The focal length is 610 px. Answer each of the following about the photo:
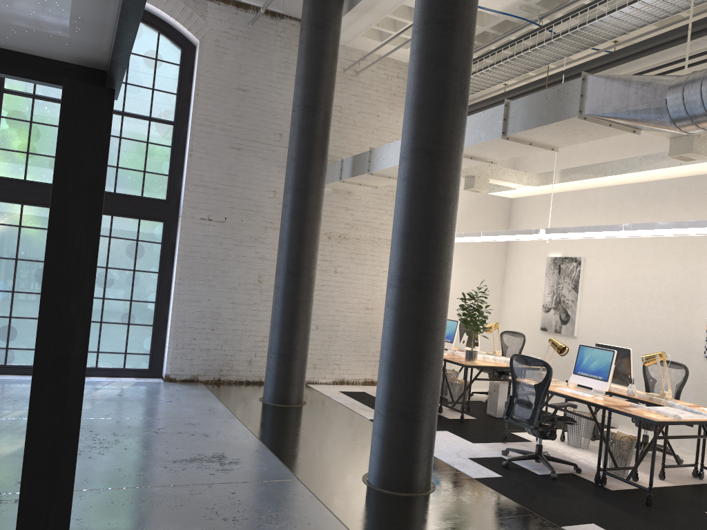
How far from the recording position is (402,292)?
16.1 feet

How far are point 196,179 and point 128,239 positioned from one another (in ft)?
4.09

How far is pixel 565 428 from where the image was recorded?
7.18 m

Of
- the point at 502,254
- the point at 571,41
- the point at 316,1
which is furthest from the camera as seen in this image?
the point at 502,254

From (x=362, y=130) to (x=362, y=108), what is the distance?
0.33 m

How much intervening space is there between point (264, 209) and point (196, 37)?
2522mm

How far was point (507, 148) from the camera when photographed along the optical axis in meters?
5.66

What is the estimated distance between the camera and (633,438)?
5950 millimetres

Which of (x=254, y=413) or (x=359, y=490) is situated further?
(x=254, y=413)

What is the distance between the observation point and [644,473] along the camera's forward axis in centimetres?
614

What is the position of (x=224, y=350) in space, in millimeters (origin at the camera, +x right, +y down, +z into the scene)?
(-1841, 1084, 8751)

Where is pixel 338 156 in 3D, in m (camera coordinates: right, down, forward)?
(-0.23, -1.81, 9.39)

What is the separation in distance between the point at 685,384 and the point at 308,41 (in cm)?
631

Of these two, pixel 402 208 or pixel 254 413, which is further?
pixel 254 413

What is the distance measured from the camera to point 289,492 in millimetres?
4622

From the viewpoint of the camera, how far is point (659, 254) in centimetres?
798

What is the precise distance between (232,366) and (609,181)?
557 cm

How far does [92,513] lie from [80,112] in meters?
2.89

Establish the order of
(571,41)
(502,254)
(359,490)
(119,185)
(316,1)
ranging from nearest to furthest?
1. (359,490)
2. (571,41)
3. (316,1)
4. (119,185)
5. (502,254)

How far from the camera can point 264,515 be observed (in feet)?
13.5

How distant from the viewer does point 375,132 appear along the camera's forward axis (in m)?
9.64

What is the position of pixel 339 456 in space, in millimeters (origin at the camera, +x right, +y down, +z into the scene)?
(-132, 1693, 5690)

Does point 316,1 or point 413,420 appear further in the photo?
point 316,1
